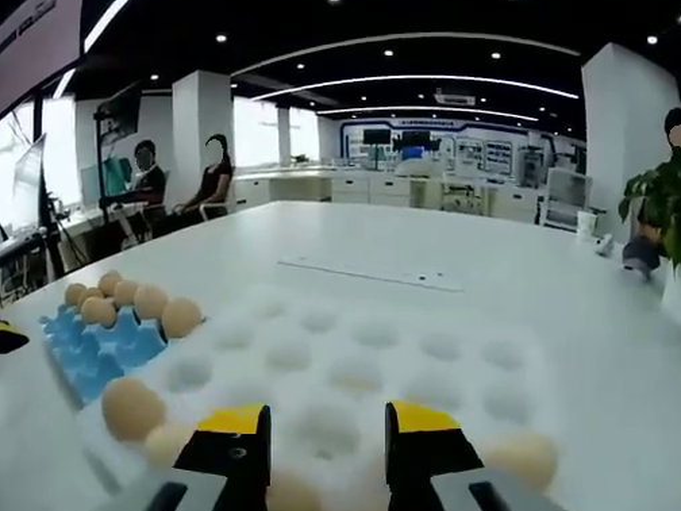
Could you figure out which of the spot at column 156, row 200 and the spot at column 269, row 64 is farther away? The spot at column 269, row 64.
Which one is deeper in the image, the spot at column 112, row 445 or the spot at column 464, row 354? The spot at column 464, row 354, I'd say.
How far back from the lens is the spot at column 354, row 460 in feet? Roughly 0.4ft.
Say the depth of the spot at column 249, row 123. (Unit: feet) 17.8ft or so.
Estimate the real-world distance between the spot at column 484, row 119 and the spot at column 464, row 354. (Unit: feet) It's about 23.8ft.
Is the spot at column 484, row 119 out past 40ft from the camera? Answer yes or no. No.
